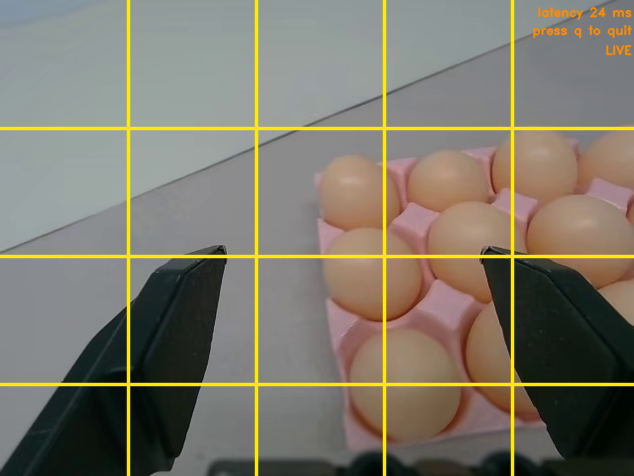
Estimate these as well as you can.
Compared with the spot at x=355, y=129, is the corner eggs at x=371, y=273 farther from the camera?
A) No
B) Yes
A
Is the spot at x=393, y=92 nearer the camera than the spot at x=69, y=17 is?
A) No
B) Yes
B
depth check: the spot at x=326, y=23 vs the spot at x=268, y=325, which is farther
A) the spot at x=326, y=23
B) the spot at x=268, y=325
A
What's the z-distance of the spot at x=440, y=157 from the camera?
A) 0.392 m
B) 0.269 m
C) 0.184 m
C
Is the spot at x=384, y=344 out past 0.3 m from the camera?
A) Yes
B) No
B
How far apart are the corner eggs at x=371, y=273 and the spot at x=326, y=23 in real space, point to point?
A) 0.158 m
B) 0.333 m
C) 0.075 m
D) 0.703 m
B
